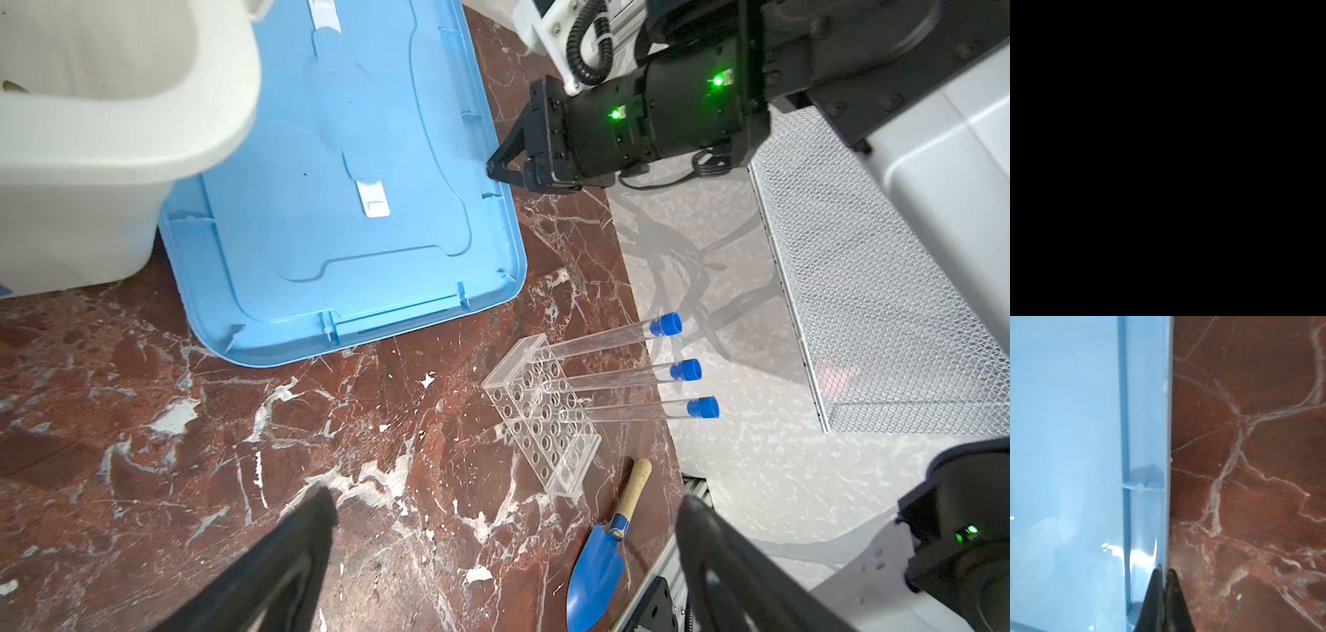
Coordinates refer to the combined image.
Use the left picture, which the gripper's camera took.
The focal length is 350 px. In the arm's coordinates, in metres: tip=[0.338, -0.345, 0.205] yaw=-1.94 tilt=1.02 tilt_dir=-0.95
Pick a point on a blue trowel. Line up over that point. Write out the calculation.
Blue trowel: pixel (599, 568)
Going straight down, the gripper lands at: (302, 475)
Gap right in the picture ~ 0.310 m
Gap up in the picture ~ -0.104 m
Picture right, in the arm's axes = (cos(yaw), sin(yaw)) = (cos(-1.94), sin(-1.94)) = (-0.361, -0.933)
Picture up, in the arm's axes = (-sin(yaw), cos(yaw)) = (0.933, -0.361)
Move = gap right * picture right + gap up * picture up = 0.310 * (-0.361, -0.933) + (-0.104) * (0.933, -0.361) = (-0.209, -0.252) m
Goal = tip + move = (0.338, -0.345) + (-0.209, -0.252) = (0.129, -0.597) m
Length of the move = sqrt((-0.209)**2 + (-0.252)**2) = 0.327 m
Lined up before moving (within 0.02 m)? 0.327 >= 0.02, so no
